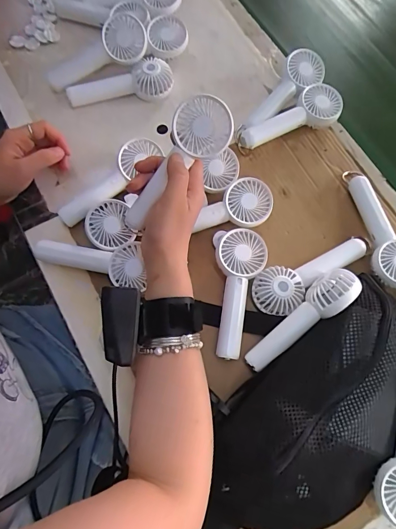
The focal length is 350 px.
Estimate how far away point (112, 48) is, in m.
0.464
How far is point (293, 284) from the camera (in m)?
0.397
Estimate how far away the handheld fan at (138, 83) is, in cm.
48.6
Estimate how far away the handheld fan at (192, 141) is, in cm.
35.5
